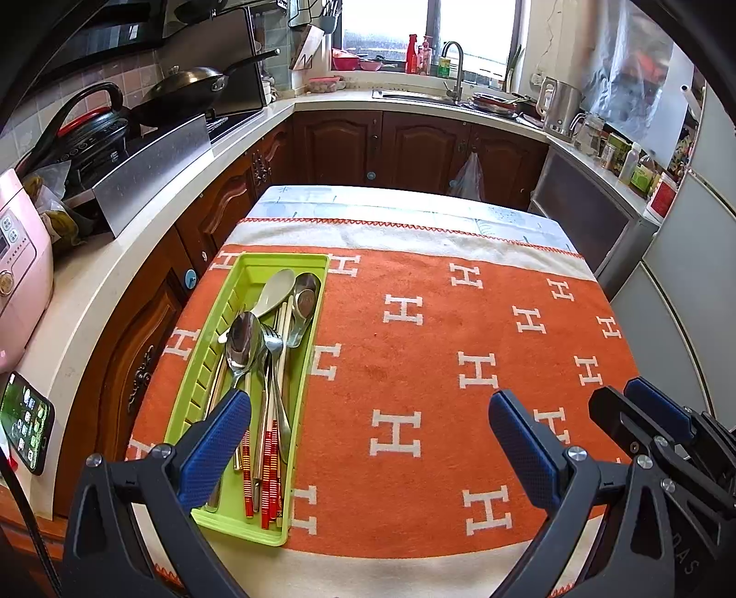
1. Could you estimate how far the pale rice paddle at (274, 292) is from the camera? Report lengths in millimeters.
327
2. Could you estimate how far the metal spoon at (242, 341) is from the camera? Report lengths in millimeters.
266
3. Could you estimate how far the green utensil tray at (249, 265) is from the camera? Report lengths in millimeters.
337
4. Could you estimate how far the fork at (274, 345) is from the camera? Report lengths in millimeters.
269
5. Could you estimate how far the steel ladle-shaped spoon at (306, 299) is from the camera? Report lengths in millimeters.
323
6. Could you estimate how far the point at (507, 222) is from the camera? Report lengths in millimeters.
499
